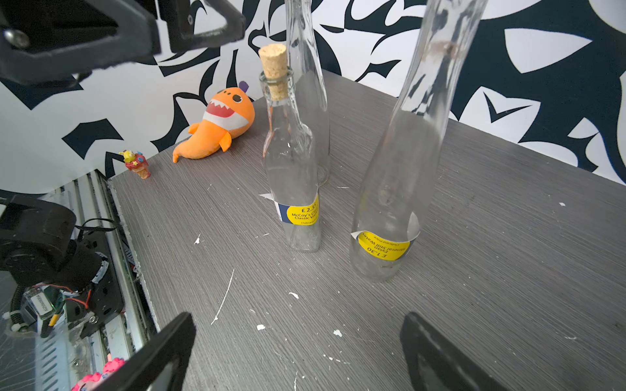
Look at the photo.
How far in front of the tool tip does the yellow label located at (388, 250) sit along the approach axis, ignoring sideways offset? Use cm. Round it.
13 centimeters
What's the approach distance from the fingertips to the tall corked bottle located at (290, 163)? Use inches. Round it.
6 inches
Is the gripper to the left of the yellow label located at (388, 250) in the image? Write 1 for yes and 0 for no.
1
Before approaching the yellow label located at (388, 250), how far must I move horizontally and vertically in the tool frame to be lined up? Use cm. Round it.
9 centimeters right, 7 centimeters down
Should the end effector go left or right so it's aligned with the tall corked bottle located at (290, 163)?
left
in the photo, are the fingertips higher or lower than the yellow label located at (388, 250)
lower
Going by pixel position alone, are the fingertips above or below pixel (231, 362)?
above
